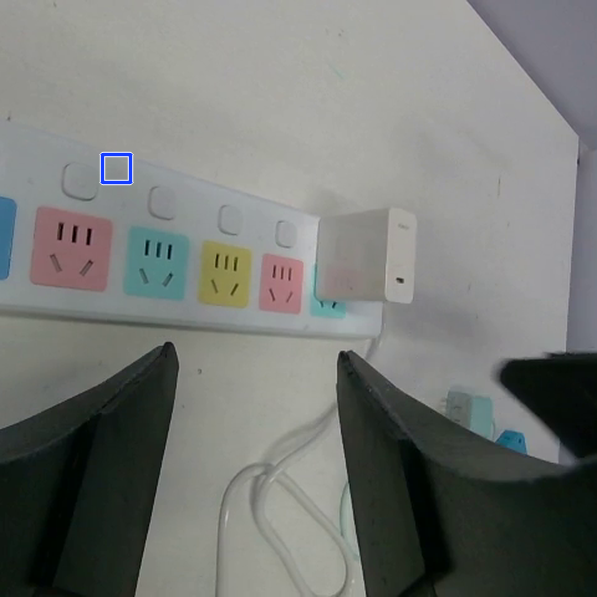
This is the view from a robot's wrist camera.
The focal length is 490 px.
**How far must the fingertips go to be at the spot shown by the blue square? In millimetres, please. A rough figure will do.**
Distance from the claw tips to the spot shown by the blue square is estimated at 131 millimeters.

